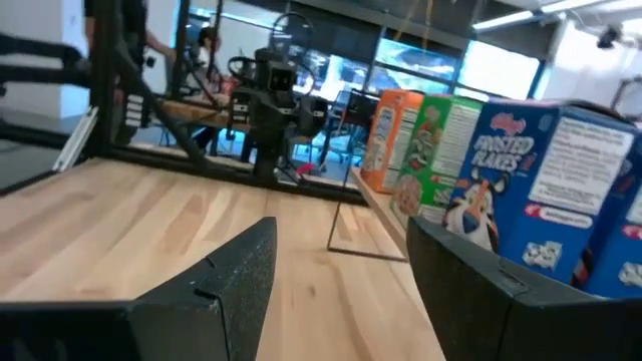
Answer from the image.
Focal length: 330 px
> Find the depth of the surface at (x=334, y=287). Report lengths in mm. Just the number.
424
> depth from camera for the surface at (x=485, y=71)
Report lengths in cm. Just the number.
446.2
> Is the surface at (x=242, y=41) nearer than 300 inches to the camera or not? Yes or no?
yes
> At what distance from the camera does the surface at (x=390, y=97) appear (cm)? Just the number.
40.2
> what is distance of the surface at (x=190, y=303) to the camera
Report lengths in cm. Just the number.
5.6
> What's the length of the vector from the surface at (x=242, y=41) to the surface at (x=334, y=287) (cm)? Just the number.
374.1
